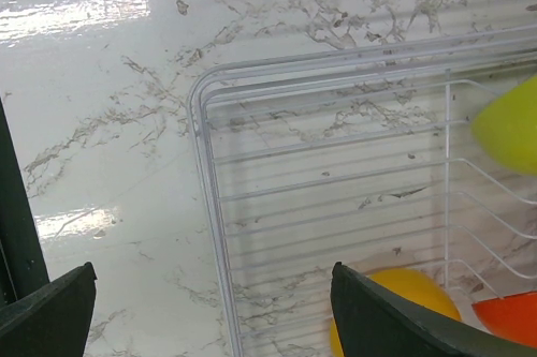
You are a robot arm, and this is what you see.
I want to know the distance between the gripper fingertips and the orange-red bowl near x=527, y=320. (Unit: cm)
27.5
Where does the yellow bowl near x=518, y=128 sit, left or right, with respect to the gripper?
right
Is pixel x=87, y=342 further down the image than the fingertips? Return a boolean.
True
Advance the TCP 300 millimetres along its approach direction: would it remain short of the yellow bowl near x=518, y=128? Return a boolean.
False
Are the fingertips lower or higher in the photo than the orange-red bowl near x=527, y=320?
Higher
